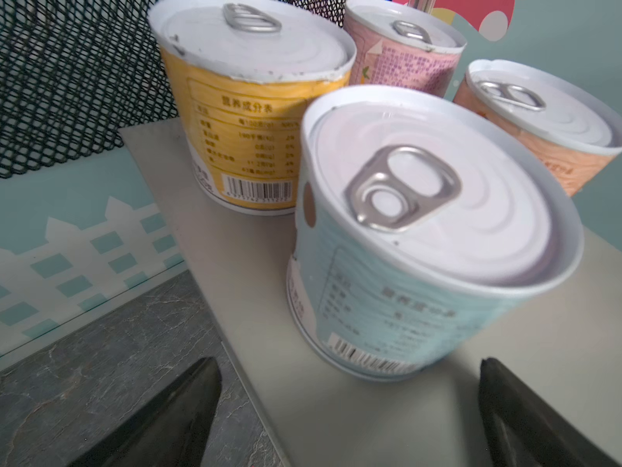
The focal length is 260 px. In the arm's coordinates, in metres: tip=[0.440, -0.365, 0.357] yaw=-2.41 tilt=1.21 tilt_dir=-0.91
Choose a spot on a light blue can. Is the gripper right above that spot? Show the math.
Light blue can: at (438, 222)
Where the gripper would land: (343, 376)
Offset right in the image ≈ 0.010 m
Offset up in the image ≈ 0.013 m
Image right, in the arm's axes = (cos(yaw), sin(yaw)) = (cos(-2.41), sin(-2.41)) = (-0.744, -0.668)
Image up, in the arm's axes = (-sin(yaw), cos(yaw)) = (0.668, -0.744)
Move = offset right × image right + offset up × image up = 0.010 × (-0.744, -0.668) + 0.013 × (0.668, -0.744) = (0.001, -0.016) m
New position = tip + move = (0.440, -0.365) + (0.001, -0.016) = (0.441, -0.381) m
Distance to move = √(0.001² + (-0.016)²) = 0.016 m
Lined up (within 0.02 m)? 0.016 < 0.02, so yes
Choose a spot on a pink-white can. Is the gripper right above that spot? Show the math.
Pink-white can: at (409, 47)
Where the gripper would land: (343, 376)
Offset right in the image ≈ 0.023 m
Offset up in the image ≈ 0.126 m
Image right, in the arm's axes = (cos(yaw), sin(yaw)) = (cos(-2.41), sin(-2.41)) = (-0.744, -0.668)
Image up, in the arm's axes = (-sin(yaw), cos(yaw)) = (0.668, -0.744)
Move = offset right × image right + offset up × image up = 0.023 × (-0.744, -0.668) + 0.126 × (0.668, -0.744) = (0.067, -0.109) m
New position = tip + move = (0.440, -0.365) + (0.067, -0.109) = (0.507, -0.474) m
Distance to move = √(0.067² + (-0.109)²) = 0.128 m
Lined up (within 0.02 m)? 0.128 ≥ 0.02, so no
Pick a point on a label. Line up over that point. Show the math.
Label: at (241, 119)
Where the gripper would land: (343, 376)
Offset right in the image ≈ -0.045 m
Offset up in the image ≈ 0.061 m
Image right, in the arm's axes = (cos(yaw), sin(yaw)) = (cos(-2.41), sin(-2.41)) = (-0.744, -0.668)
Image up, in the arm's axes = (-sin(yaw), cos(yaw)) = (0.668, -0.744)
Move = offset right × image right + offset up × image up = -0.045 × (-0.744, -0.668) + 0.061 × (0.668, -0.744) = (0.074, -0.015) m
New position = tip + move = (0.440, -0.365) + (0.074, -0.015) = (0.514, -0.380) m
Distance to move = √(0.074² + (-0.015)²) = 0.076 m
Lined up to begin with (within 0.02 m)? 0.076 ≥ 0.02, so no
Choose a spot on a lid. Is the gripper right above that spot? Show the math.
Lid: at (541, 102)
Where the gripper would land: (343, 376)
Offset right in the image ≈ 0.082 m
Offset up in the image ≈ 0.093 m
Image right, in the arm's axes = (cos(yaw), sin(yaw)) = (cos(-2.41), sin(-2.41)) = (-0.744, -0.668)
Image up, in the arm's axes = (-sin(yaw), cos(yaw)) = (0.668, -0.744)
Move = offset right × image right + offset up × image up = 0.082 × (-0.744, -0.668) + 0.093 × (0.668, -0.744) = (0.001, -0.124) m
New position = tip + move = (0.440, -0.365) + (0.001, -0.124) = (0.441, -0.489) m
Distance to move = √(0.001² + (-0.124)²) = 0.124 m
Lined up (within 0.02 m)? 0.124 ≥ 0.02, so no
